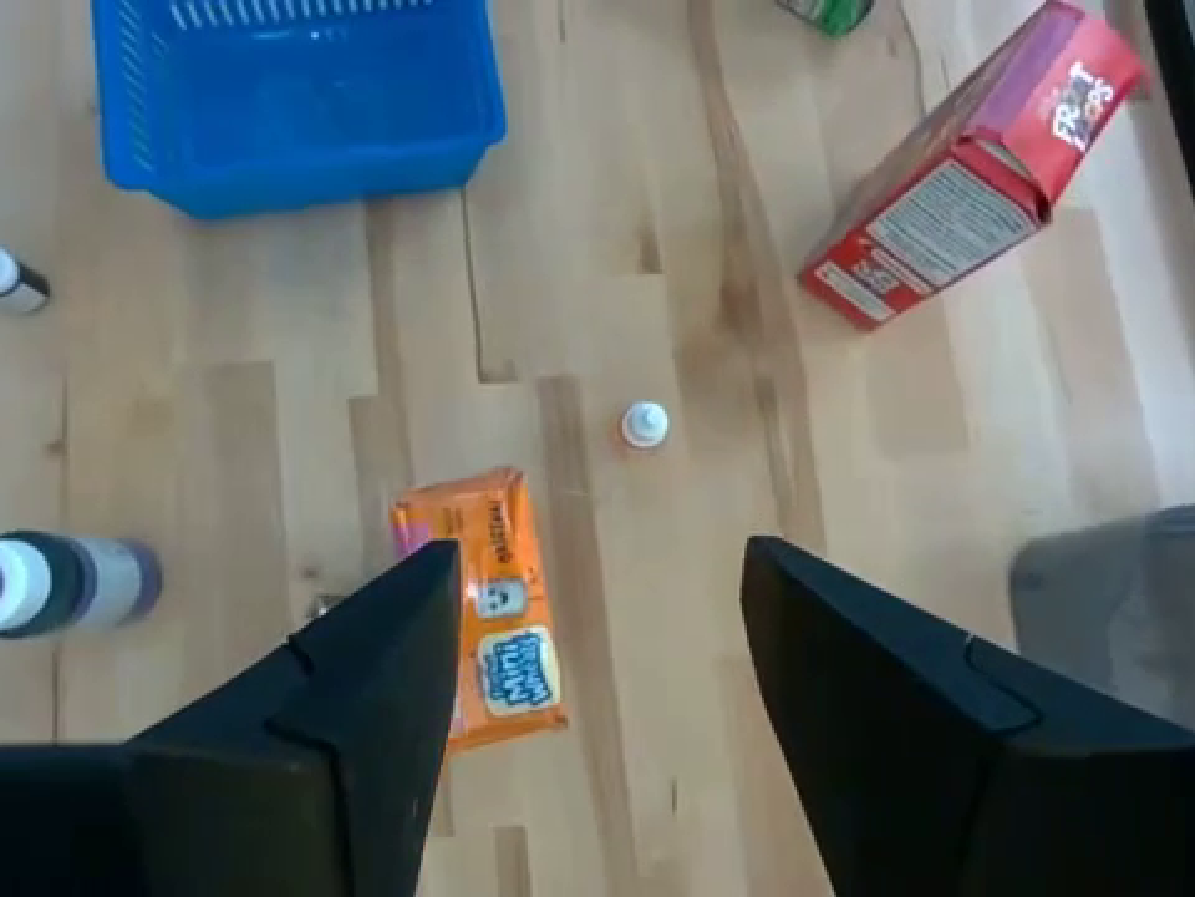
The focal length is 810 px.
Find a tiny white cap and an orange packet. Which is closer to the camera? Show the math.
Tiny white cap: at (643, 427), depth ≈ 31.9 cm
Orange packet: at (474, 512), depth ≈ 22.8 cm
Compare the depths: 22.8 < 31.9
Closer: orange packet
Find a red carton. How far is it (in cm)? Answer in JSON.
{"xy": [954, 200], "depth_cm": 27.5}
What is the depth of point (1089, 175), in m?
0.401
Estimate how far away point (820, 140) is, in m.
0.393
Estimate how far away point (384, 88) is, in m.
0.379
